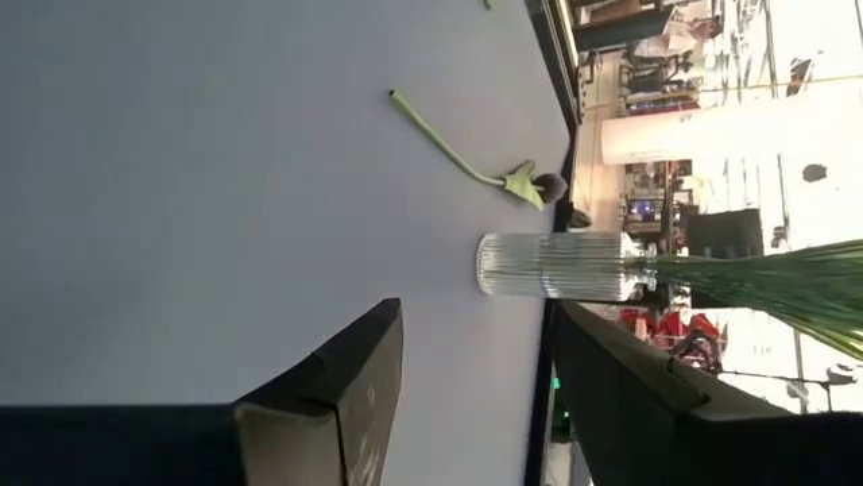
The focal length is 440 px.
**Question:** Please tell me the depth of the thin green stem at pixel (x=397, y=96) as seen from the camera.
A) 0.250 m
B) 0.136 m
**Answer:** A)

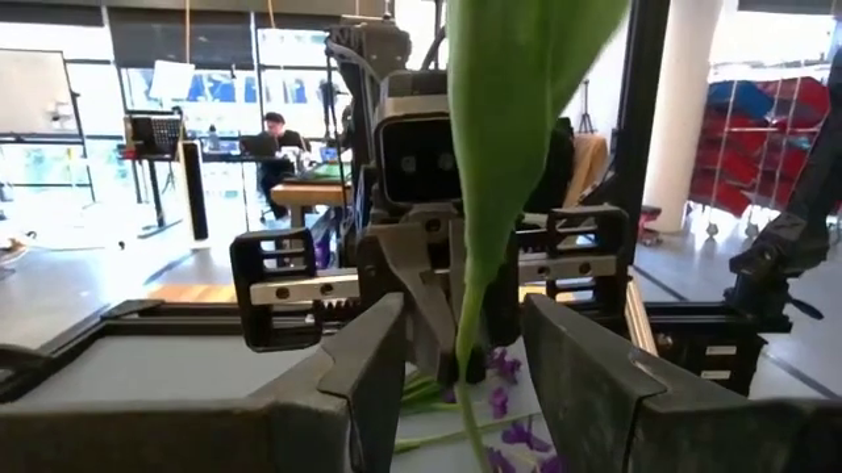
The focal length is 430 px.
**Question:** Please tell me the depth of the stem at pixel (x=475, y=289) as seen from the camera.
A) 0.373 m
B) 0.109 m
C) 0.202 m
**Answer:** B)

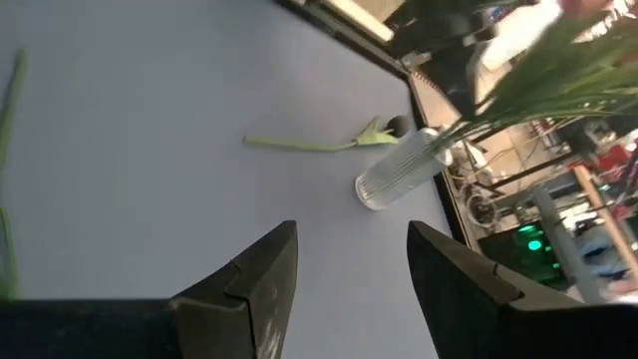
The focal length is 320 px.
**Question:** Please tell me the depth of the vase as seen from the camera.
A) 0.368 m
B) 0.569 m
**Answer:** A)

